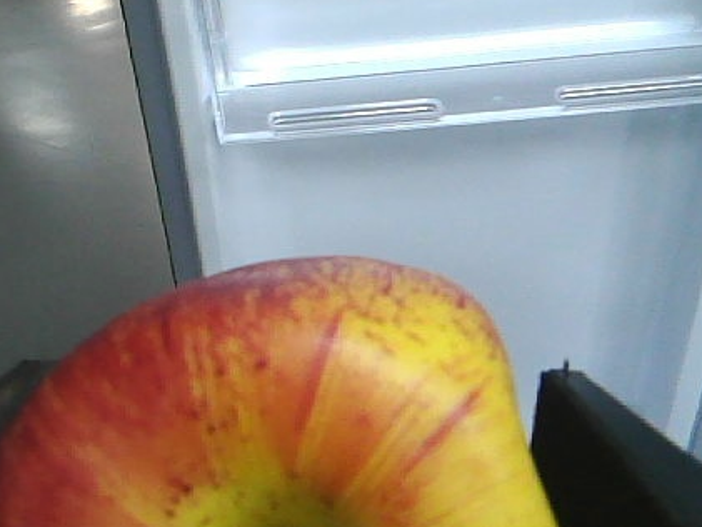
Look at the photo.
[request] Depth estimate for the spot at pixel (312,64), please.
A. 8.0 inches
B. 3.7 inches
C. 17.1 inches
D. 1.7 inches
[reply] C
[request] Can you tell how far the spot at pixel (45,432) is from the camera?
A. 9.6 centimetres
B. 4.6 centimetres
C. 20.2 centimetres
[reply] A
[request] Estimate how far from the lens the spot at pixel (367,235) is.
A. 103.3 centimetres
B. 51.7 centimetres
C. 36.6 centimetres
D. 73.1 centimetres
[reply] B
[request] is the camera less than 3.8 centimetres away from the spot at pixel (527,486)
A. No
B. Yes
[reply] A
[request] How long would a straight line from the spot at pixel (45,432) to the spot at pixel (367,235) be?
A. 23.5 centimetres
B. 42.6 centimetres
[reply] B
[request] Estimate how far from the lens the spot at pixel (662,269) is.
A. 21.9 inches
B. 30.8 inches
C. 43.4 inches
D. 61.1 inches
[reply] A
